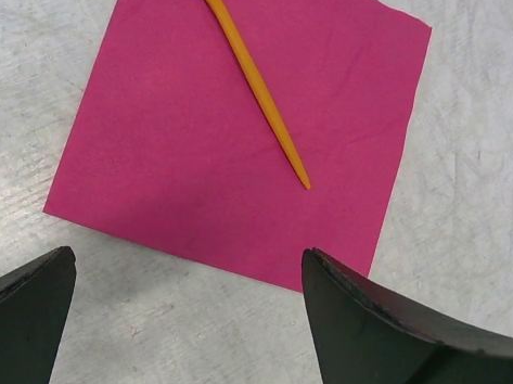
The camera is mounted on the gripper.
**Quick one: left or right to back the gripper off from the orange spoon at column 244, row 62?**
Left.

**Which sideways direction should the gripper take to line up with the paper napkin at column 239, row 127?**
Right.

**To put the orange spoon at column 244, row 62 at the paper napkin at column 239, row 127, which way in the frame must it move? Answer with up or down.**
Down.

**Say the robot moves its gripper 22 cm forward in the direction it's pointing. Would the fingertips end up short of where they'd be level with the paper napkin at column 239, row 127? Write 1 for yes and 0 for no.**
0

